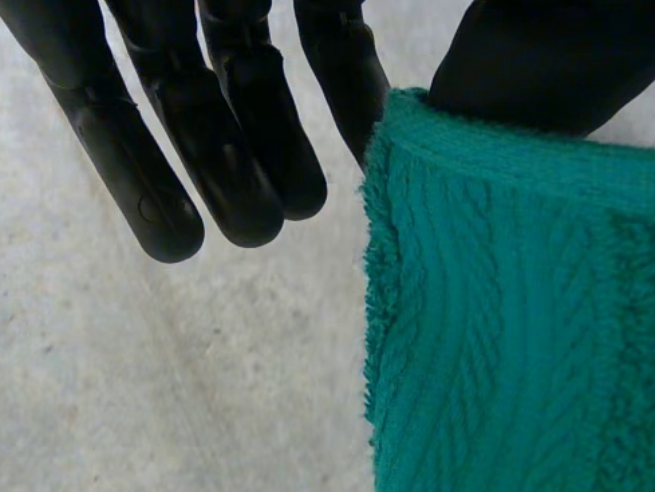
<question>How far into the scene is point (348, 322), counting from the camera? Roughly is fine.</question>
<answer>85 cm.</answer>
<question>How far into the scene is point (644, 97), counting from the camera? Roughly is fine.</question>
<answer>144 cm.</answer>
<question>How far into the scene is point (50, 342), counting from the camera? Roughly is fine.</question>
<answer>66 cm.</answer>
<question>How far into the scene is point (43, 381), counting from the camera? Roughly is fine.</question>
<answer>64 cm.</answer>
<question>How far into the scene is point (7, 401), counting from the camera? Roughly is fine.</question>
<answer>62 cm.</answer>
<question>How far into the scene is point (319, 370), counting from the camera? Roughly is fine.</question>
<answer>80 cm.</answer>
